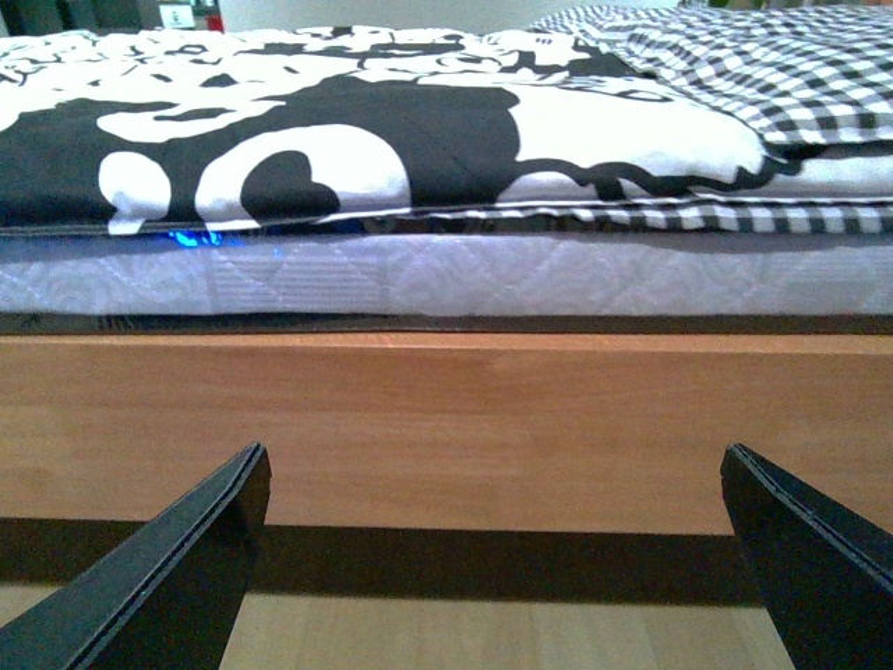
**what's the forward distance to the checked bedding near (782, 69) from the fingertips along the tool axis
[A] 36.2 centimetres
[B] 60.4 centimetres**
A

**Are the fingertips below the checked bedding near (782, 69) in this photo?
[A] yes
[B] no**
A

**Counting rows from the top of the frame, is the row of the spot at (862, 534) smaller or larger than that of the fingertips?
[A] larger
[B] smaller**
A

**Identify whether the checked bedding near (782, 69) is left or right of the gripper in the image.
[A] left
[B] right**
B

